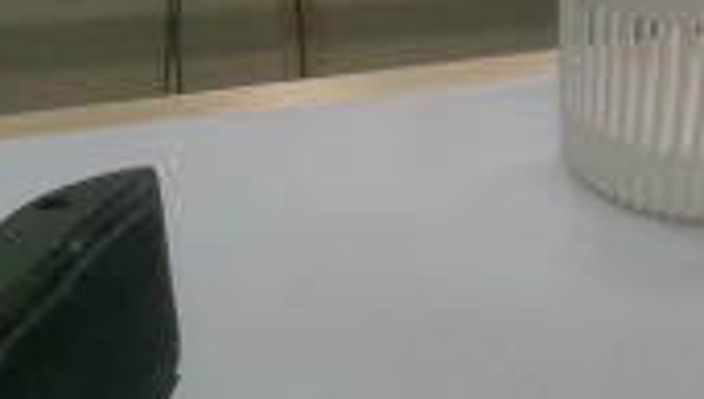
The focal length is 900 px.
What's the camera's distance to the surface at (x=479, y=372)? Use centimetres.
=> Roughly 26.8 centimetres from the viewpoint.
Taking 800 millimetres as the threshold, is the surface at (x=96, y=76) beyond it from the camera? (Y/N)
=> Y
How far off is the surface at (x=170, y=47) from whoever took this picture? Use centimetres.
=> I'd say 152.5 centimetres.
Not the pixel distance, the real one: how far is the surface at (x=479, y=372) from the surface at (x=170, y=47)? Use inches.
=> Around 52.5 inches, point to point.
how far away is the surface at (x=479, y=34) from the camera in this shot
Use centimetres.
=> 167.0 centimetres from the camera.
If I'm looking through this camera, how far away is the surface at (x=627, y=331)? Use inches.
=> 11.0 inches from the camera.
